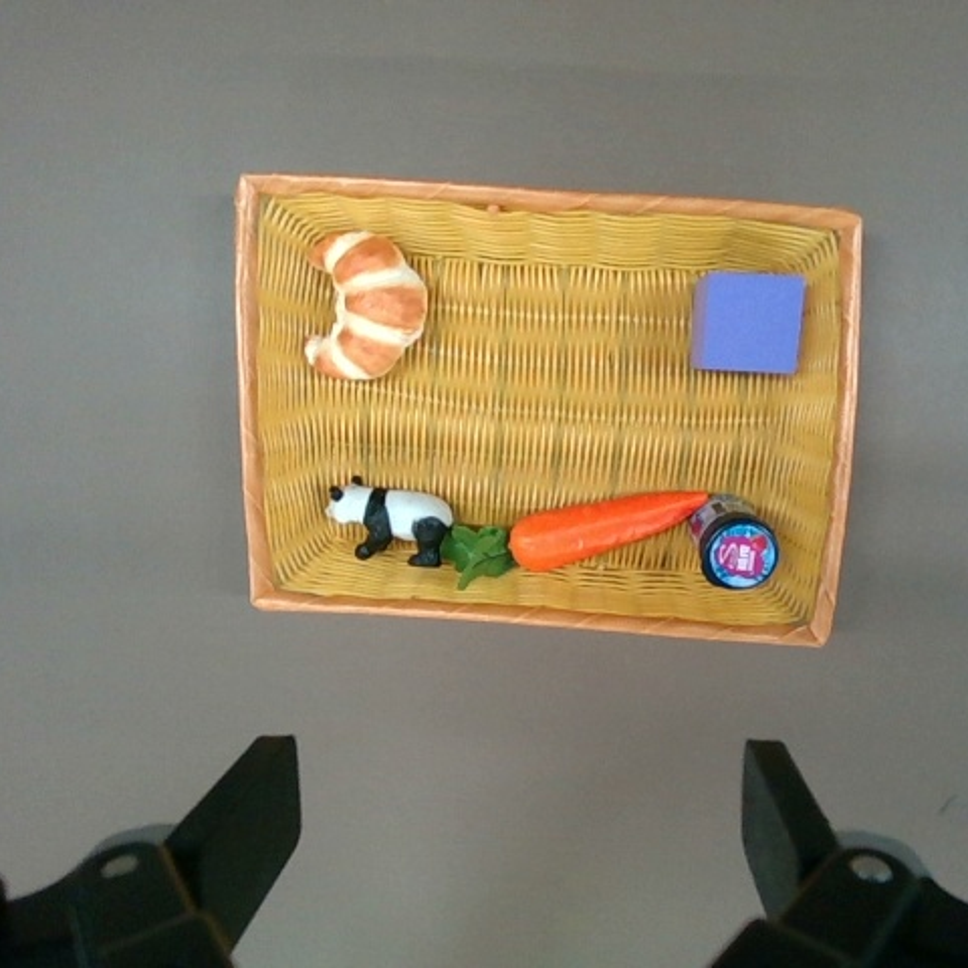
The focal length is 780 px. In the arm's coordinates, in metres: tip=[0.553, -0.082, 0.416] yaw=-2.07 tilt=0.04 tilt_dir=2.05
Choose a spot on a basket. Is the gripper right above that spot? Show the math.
Basket: at (547, 392)
Where the gripper would land: (566, 514)
Error right in the image ≈ -0.012 m
Error up in the image ≈ 0.085 m
Image right, in the arm's axes = (cos(yaw), sin(yaw)) = (cos(-2.07), sin(-2.07)) = (-0.479, -0.878)
Image up, in the arm's axes = (-sin(yaw), cos(yaw)) = (0.878, -0.479)
Move = error right · image right + error up · image up = -0.012 · (-0.479, -0.878) + 0.085 · (0.878, -0.479) = (0.080, -0.030) m
Target = tip + move = (0.553, -0.082) + (0.080, -0.030) = (0.633, -0.112) m
Distance to move = √(0.080² + (-0.030)²) = 0.085 m
Lined up (within 0.02 m)? 0.085 ≥ 0.02, so no
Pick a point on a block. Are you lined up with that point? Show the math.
Block: at (749, 313)
Where the gripper would land: (566, 514)
Error right in the image ≈ 0.118 m
Error up in the image ≈ 0.132 m
Image right, in the arm's axes = (cos(yaw), sin(yaw)) = (cos(-2.07), sin(-2.07)) = (-0.479, -0.878)
Image up, in the arm's axes = (-sin(yaw), cos(yaw)) = (0.878, -0.479)
Move = error right · image right + error up · image up = 0.118 · (-0.479, -0.878) + 0.132 · (0.878, -0.479) = (0.059, -0.167) m
Target = tip + move = (0.553, -0.082) + (0.059, -0.167) = (0.612, -0.249) m
Distance to move = √(0.059² + (-0.167)²) = 0.177 m
Lined up (within 0.02 m)? 0.177 ≥ 0.02, so no
